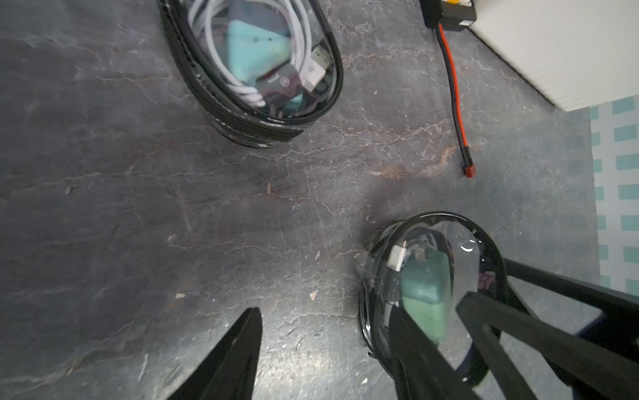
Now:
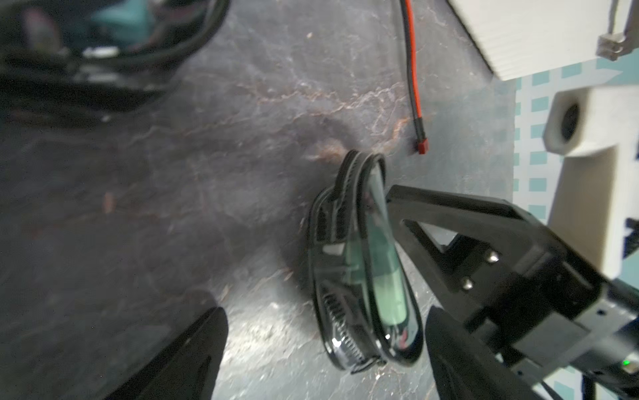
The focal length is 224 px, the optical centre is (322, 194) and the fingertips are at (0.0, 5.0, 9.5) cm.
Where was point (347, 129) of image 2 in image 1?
[401, 154]
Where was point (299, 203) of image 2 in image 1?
[365, 204]
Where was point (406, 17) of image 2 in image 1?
[449, 70]
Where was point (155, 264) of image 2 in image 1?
[285, 227]
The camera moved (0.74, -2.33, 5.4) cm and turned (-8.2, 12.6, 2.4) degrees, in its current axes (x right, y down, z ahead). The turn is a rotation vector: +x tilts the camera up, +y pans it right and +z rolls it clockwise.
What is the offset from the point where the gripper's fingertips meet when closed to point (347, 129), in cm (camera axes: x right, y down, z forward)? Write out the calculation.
In image 1: (401, 154)
Lens distortion: small
Corrected for the turn = (401, 154) rotated by (8.2, -12.6, -2.4) degrees = (348, 120)
Disparity in y = 120 - 129 = -9 px, too small to triangulate
Depth by eye ~ 15.0 cm
Right of the camera ~ 1.7 cm
Down from the camera ~ -4.1 cm
Offset = (right, down, depth) - fingertips = (1.7, -4.1, 15.0) - (0.0, 5.0, 9.5) = (1.7, -9.1, 5.5) cm
Would the fingertips close on that exact spot? no
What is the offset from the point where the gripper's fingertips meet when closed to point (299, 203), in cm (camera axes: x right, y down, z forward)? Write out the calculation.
In image 1: (365, 204)
Lens distortion: small
Corrected for the turn = (365, 204) rotated by (8.2, -12.6, -2.4) degrees = (315, 171)
Disparity in y = 171 - 203 = -32 px
Pixels from centre = 171 - 194 = -23 px
Depth = (focal length * move down - pixels from centre * move ahead) / disparity = (224 * (-2.33) - (-23) * 5.4) / (-32) = (-521.92 - (-124.2)) / (-32) = -397.72 / (-32) = 12.4 cm
Right of the camera = (x - centre x) * depth / focal length = (299 - 322) * 12.4 / 224 = -1.3 cm
Down from the camera = (y - centre y) * depth / focal length = (203 - 194) * 12.4 / 224 = 0.5 cm
Offset = (right, down, depth) - fingertips = (-1.3, 0.5, 12.4) - (0.0, 5.0, 9.5) = (-1.3, -4.5, 2.9) cm
Would the fingertips close on that exact spot? no
